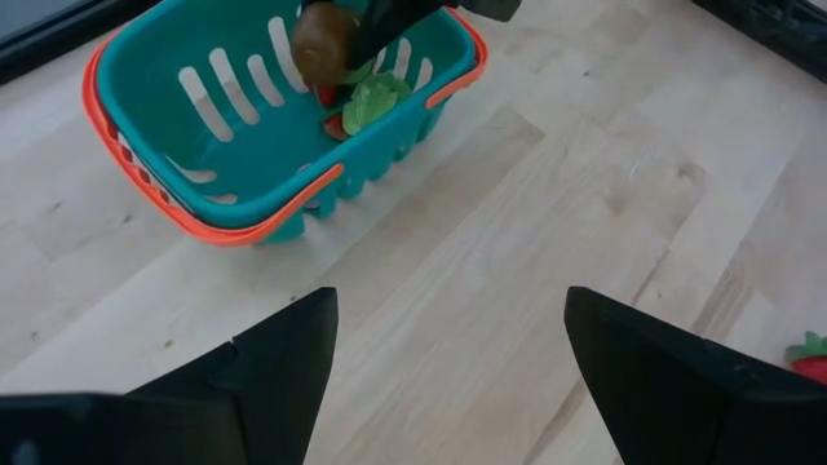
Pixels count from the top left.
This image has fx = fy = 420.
If I pad the canvas so the small red toy strawberry at (805, 355) ends up centred, which side needs the extra padding, right or left? Answer: Right
If the camera pans steadily, which direction, left or right, keeps the small red toy strawberry at (805, 355) in view the longest? Answer: Right
Which side edge of the frame is the teal slotted plastic basket at (194, 85) farthest from: left or right? Answer: Right
